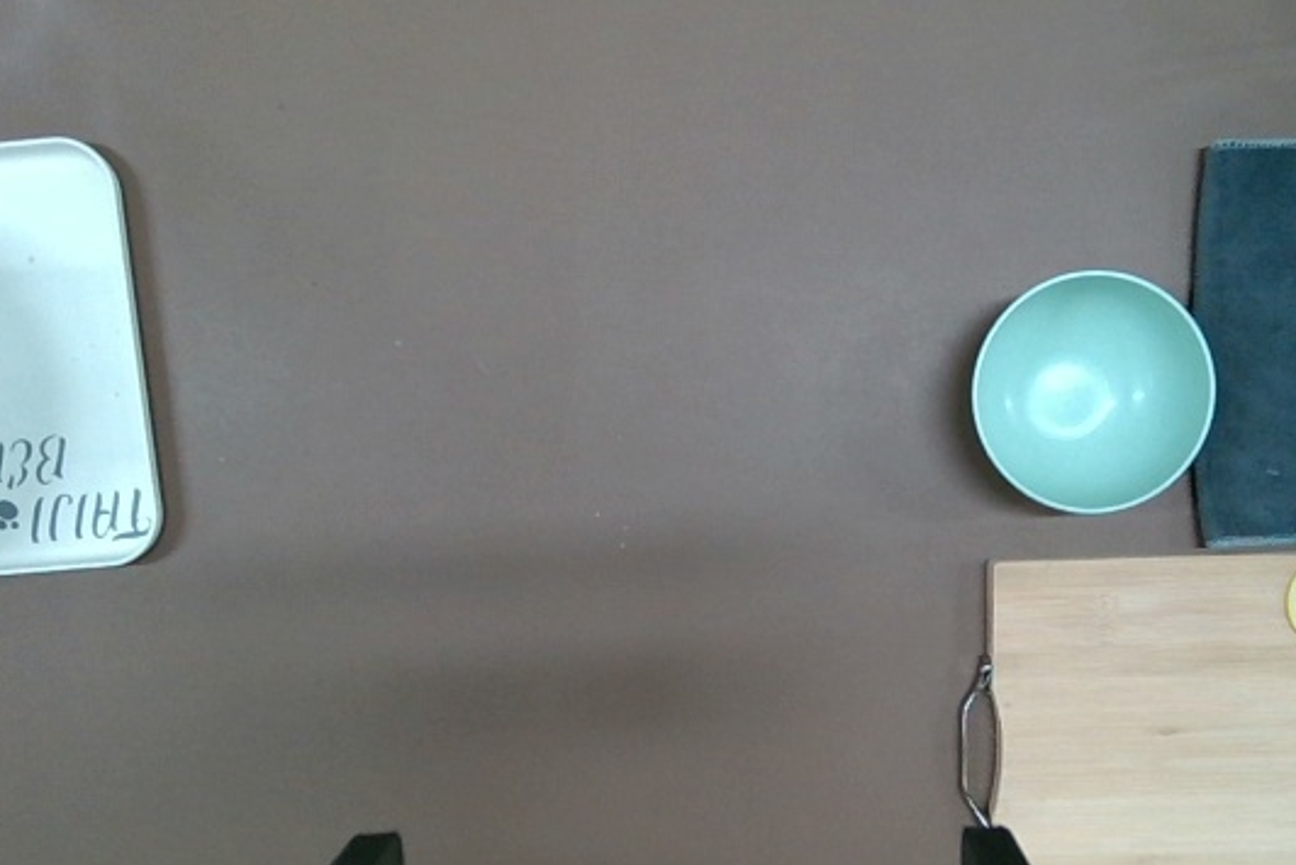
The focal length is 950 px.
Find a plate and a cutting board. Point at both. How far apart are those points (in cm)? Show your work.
Plate: pixel (57, 425), depth ≈ 59.3 cm
Cutting board: pixel (1194, 783), depth ≈ 57.5 cm
Difference across the image ≈ 74.7 cm
Depth difference = 59.3 − 57.5 = 1.8 cm
Total distance = √(difference across the image² + depth difference²) = √(74.7² + 1.8²) = 74.7 cm
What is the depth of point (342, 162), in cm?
57.9
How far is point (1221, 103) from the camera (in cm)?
55.7
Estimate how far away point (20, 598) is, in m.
0.605
